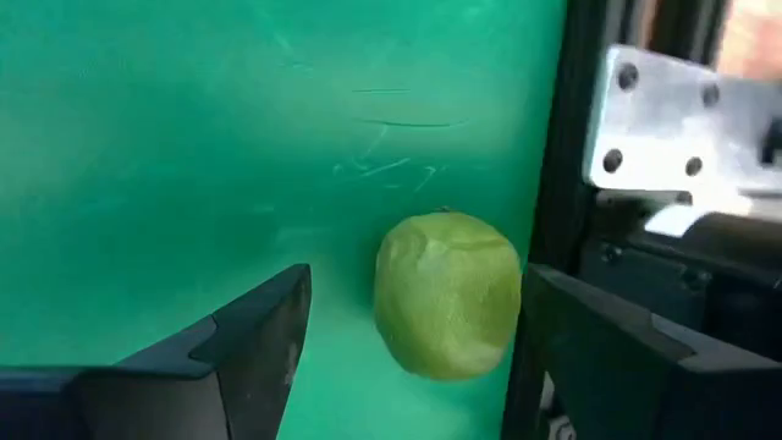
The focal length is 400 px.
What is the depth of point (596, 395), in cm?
7.7
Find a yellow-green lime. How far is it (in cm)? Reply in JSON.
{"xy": [446, 293], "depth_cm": 11.3}
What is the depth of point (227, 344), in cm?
6.4
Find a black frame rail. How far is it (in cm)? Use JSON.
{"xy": [574, 183], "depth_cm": 16.7}
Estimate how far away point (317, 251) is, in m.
0.149
